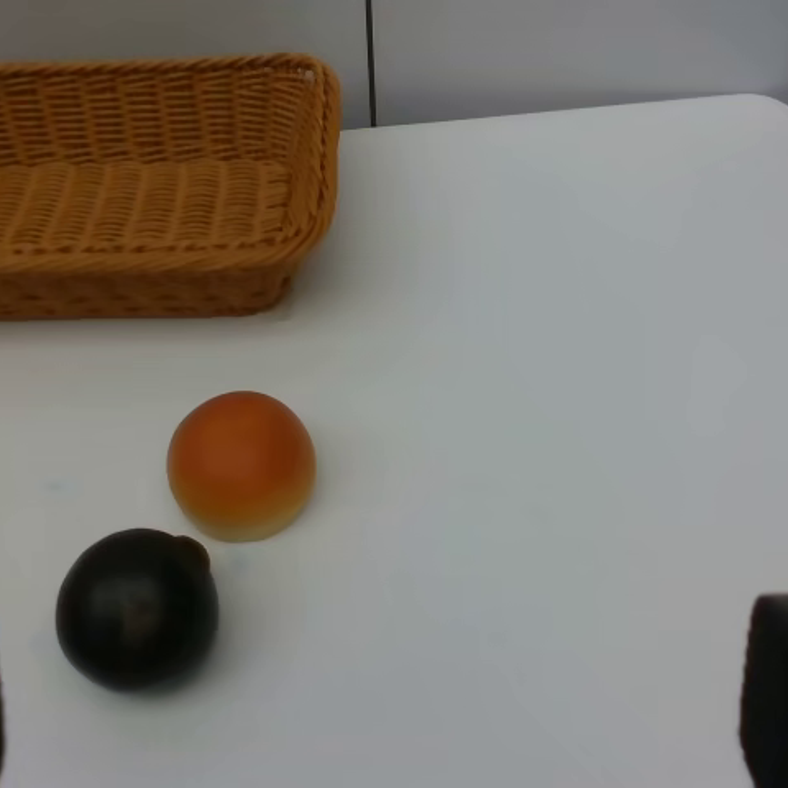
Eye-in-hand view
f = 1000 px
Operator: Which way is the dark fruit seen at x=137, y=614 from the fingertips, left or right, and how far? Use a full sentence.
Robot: The off-center distance of the dark fruit seen at x=137, y=614 from the gripper centerline is 2.9 inches left.
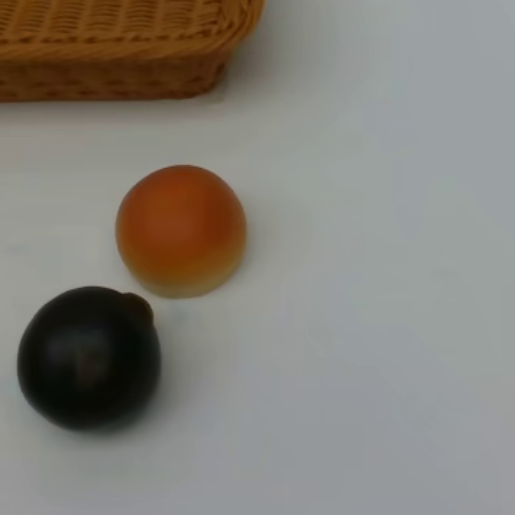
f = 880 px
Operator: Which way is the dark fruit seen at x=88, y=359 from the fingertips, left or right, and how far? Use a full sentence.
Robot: The off-center distance of the dark fruit seen at x=88, y=359 from the gripper centerline is 2.9 inches left.
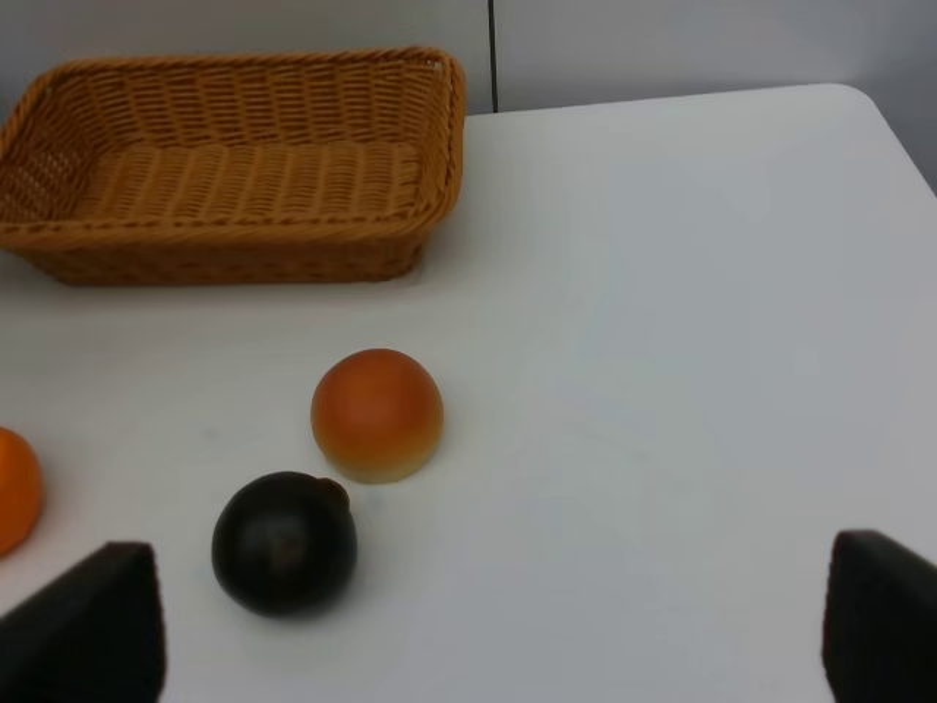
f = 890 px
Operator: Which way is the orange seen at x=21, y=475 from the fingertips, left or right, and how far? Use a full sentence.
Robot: The off-center distance of the orange seen at x=21, y=475 from the gripper centerline is 8.0 inches left.
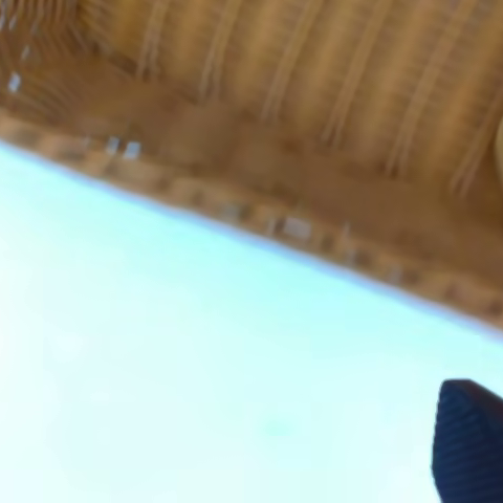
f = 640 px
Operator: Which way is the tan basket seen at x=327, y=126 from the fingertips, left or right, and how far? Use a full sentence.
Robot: The off-center distance of the tan basket seen at x=327, y=126 from the gripper centerline is 2.3 inches right.
